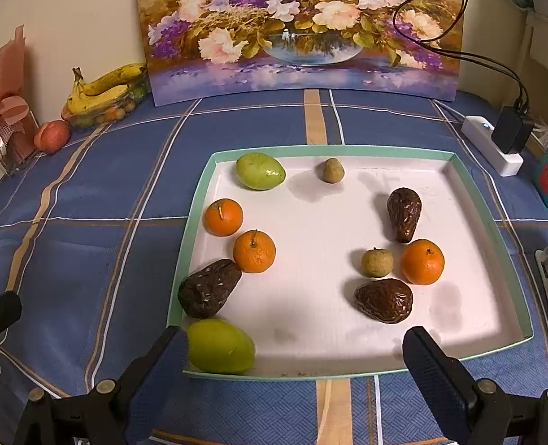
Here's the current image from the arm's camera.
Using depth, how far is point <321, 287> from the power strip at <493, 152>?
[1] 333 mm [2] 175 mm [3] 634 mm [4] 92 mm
1
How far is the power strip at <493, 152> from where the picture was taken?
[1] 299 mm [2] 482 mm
1
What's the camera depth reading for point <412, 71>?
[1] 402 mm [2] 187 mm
1
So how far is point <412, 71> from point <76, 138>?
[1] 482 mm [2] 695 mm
2
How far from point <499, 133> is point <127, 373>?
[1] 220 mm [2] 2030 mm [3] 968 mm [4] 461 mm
4
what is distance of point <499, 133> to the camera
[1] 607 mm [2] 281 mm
2
